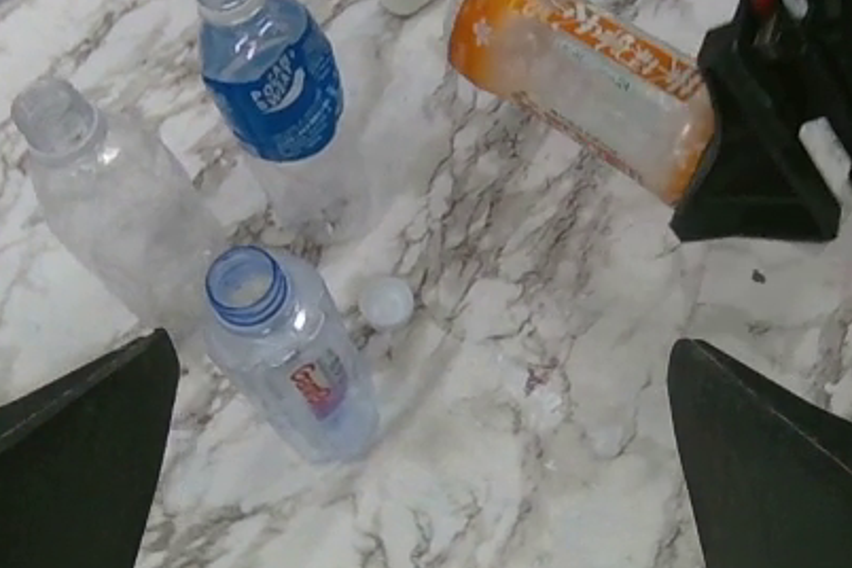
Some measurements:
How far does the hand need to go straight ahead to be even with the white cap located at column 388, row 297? 219 millimeters
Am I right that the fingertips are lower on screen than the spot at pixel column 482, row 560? no
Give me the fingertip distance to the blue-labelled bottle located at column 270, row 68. 271 millimeters
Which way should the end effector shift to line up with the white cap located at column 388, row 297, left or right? left
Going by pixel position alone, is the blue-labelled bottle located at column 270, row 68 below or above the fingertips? above
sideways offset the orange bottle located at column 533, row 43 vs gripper 44 millimeters to the right
